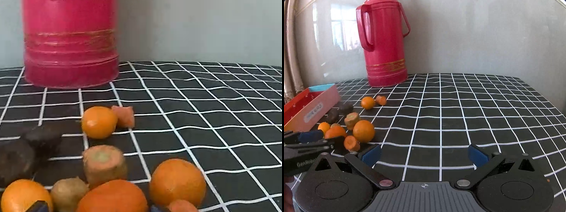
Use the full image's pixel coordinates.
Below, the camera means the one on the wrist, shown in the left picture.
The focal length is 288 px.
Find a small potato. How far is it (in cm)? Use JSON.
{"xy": [70, 195], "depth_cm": 17.5}
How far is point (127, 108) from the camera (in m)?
0.289
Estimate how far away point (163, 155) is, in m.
0.249
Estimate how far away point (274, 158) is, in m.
0.245
